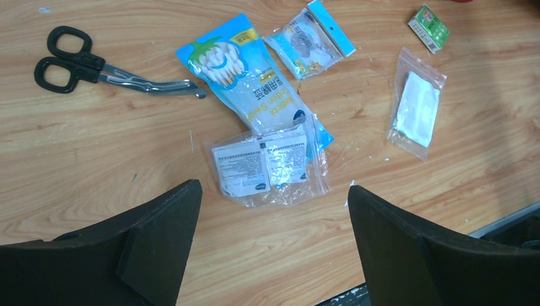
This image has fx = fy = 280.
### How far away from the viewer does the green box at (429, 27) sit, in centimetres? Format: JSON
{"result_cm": 37.6}

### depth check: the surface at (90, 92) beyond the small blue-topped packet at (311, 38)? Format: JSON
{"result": false}

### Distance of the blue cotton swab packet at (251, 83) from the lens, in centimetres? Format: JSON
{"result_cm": 28.6}

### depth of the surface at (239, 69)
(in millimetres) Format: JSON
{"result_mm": 284}

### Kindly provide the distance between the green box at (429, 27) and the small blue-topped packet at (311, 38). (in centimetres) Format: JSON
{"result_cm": 18.6}

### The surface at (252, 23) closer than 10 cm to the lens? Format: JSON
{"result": false}

